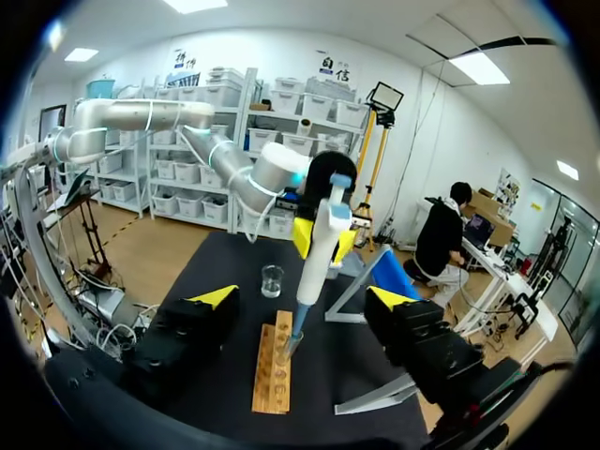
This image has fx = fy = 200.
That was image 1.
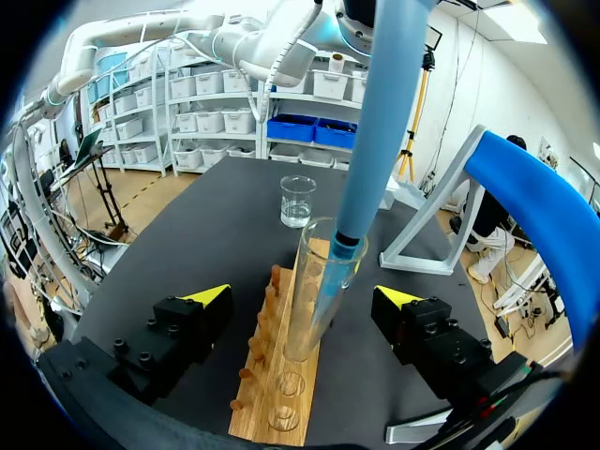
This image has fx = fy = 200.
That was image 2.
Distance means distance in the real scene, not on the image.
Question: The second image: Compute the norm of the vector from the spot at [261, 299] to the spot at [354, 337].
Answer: 14 centimetres

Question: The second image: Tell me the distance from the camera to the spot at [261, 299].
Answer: 25 centimetres

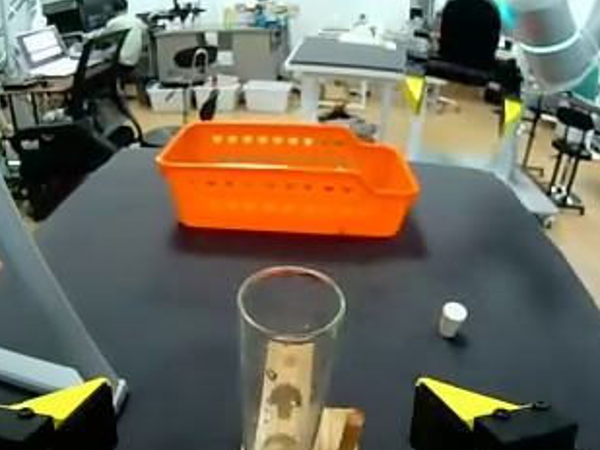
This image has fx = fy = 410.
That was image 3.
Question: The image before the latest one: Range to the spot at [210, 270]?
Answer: 28 centimetres

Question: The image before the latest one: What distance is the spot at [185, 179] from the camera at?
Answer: 202 centimetres

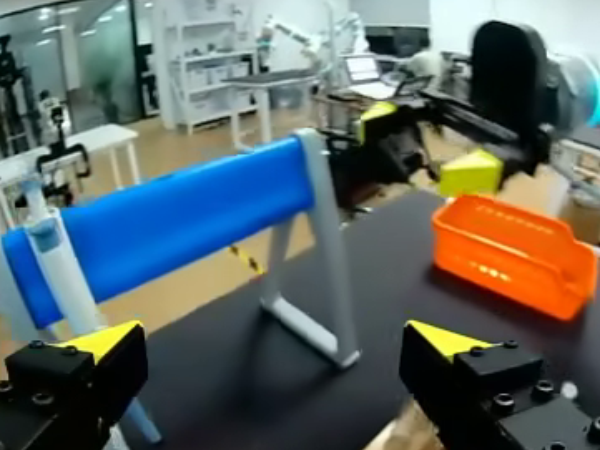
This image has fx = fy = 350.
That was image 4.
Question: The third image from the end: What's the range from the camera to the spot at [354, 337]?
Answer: 22 centimetres

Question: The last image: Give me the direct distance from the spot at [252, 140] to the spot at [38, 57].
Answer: 368 centimetres

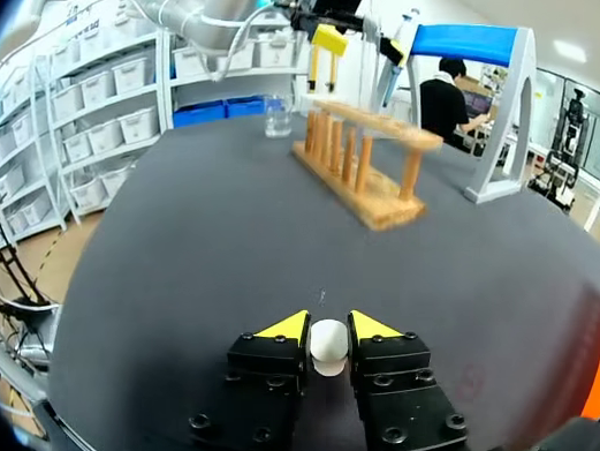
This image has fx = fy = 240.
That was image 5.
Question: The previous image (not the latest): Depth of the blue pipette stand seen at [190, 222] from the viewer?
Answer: 26 centimetres

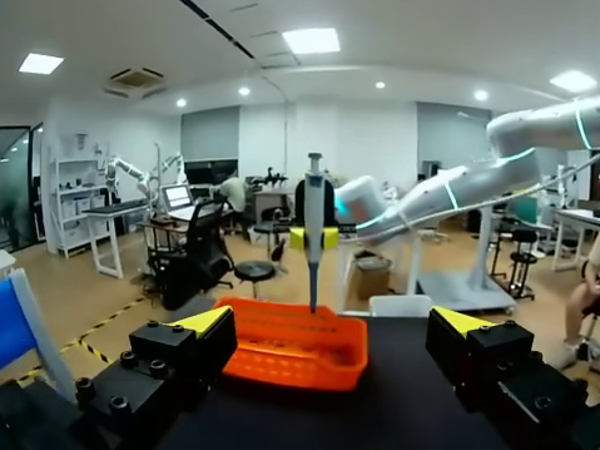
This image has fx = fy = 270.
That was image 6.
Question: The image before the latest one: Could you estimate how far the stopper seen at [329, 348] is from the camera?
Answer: 9 centimetres

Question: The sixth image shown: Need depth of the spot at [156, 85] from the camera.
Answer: 352 centimetres

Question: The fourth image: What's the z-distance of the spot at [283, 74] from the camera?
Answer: 338 centimetres

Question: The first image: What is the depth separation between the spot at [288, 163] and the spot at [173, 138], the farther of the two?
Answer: 131 centimetres

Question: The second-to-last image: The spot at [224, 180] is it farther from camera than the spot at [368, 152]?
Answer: Yes

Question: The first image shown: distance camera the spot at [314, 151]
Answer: 185 centimetres

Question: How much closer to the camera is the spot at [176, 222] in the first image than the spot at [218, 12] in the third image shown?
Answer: 250 centimetres

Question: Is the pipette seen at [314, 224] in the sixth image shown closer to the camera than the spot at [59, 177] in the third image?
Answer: Yes

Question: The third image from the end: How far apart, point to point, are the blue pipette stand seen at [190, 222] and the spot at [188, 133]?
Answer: 443 centimetres

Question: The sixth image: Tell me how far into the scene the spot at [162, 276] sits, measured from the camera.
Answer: 164 centimetres

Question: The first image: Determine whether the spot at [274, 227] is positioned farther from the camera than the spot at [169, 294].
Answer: Yes

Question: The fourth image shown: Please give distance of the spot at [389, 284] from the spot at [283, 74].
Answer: 329 centimetres

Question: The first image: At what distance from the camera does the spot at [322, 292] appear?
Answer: 62 centimetres

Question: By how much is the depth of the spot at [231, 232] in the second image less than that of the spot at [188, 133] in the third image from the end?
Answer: 396 centimetres

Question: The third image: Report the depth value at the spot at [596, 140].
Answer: 359 centimetres

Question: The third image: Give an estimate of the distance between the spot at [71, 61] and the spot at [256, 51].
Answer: 199 centimetres

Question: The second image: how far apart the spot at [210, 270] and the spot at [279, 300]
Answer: 12 centimetres

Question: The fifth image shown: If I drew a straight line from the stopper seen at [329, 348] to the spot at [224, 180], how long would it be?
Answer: 27 centimetres

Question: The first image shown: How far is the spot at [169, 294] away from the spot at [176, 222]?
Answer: 205 centimetres

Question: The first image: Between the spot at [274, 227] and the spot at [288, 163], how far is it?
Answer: 175 centimetres

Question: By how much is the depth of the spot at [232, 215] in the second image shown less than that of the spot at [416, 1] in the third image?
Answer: 415 centimetres

